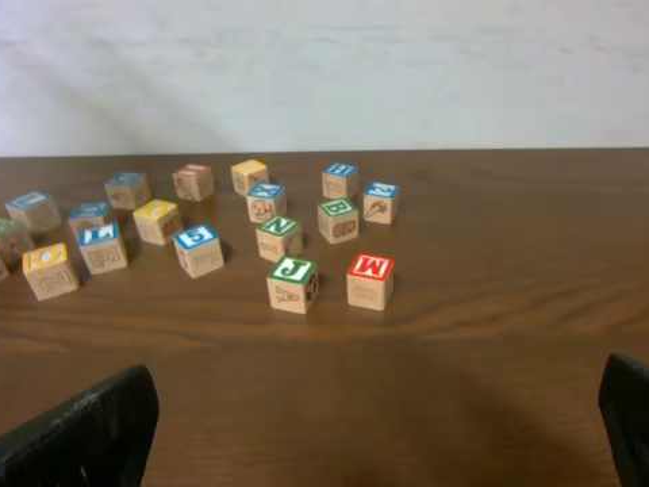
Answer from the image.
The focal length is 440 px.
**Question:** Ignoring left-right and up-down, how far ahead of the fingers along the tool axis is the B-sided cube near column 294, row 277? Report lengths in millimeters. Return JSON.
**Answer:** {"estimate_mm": 214}

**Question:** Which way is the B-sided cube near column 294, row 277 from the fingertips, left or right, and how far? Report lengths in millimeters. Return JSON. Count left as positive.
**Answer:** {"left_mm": 57}

